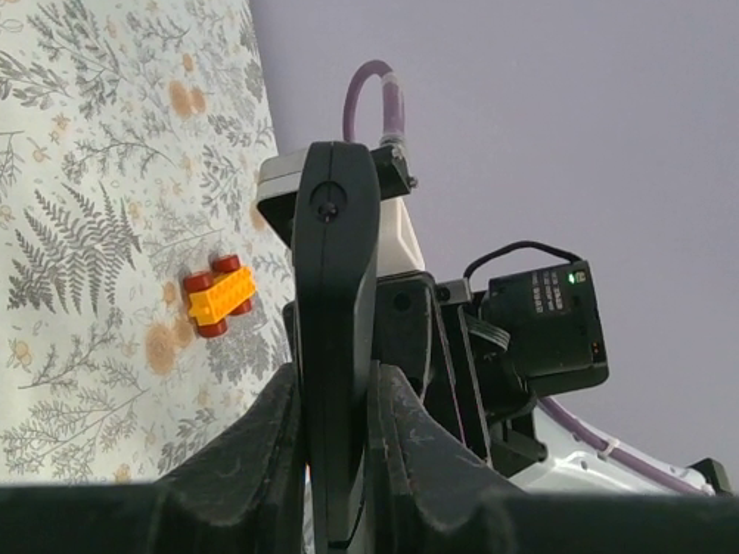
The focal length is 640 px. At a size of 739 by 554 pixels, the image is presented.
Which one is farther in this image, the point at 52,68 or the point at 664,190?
the point at 664,190

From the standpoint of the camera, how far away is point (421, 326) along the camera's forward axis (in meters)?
0.244

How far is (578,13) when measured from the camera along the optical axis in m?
0.795

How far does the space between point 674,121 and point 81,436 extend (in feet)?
2.405

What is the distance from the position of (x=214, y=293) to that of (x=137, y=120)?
6.77 inches

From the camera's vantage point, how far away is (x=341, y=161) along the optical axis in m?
0.109

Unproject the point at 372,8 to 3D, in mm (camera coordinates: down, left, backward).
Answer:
(-360, -3, -859)

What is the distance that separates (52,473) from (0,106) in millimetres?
247

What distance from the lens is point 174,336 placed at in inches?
22.46

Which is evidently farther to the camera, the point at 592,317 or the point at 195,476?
the point at 592,317

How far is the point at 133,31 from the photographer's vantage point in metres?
0.585

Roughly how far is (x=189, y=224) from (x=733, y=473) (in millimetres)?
739

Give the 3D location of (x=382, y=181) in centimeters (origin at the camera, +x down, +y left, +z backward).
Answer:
(-3.9, -0.5, -26.4)

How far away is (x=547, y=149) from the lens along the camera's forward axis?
0.824m

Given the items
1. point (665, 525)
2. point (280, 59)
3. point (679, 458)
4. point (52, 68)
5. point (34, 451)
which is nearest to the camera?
point (665, 525)

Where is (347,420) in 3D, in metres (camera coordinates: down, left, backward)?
(0.026, 0.004, -0.114)

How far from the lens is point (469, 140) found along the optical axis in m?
0.848

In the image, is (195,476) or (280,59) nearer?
(195,476)

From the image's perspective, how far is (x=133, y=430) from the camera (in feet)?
1.612

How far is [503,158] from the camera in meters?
0.839

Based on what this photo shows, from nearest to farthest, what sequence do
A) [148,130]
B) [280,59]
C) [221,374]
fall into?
[148,130] < [221,374] < [280,59]

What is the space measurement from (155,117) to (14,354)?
0.288 meters

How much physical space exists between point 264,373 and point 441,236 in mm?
308
